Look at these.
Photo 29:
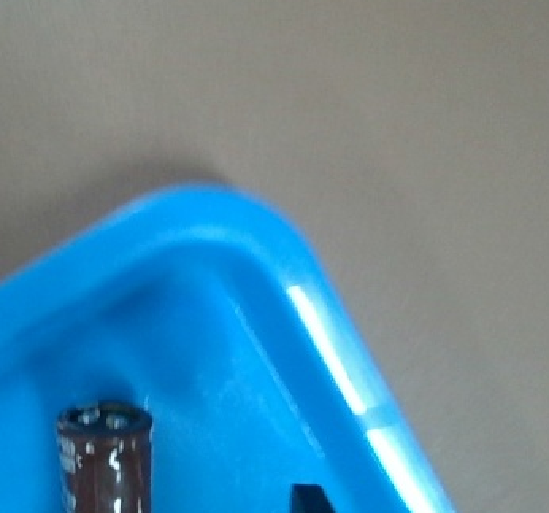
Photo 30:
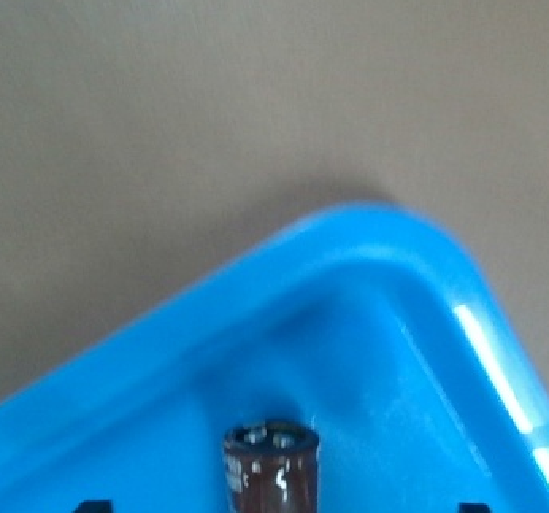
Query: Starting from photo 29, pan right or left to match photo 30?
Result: left
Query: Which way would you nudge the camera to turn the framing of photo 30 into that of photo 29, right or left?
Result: right
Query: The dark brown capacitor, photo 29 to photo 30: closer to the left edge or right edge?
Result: right edge
